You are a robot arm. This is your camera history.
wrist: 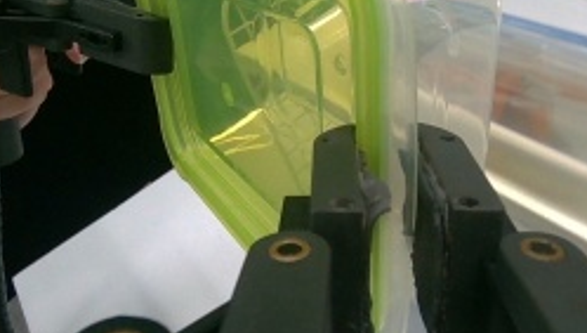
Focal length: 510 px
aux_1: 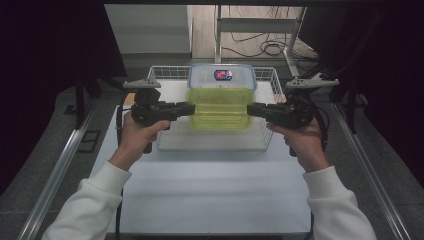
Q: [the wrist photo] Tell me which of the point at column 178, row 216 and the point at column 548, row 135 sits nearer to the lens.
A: the point at column 548, row 135
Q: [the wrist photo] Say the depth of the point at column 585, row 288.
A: 0.058 m
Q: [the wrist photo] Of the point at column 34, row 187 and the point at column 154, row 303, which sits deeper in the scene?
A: the point at column 34, row 187
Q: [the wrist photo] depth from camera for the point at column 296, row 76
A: 0.170 m
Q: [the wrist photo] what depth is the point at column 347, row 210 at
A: 0.075 m
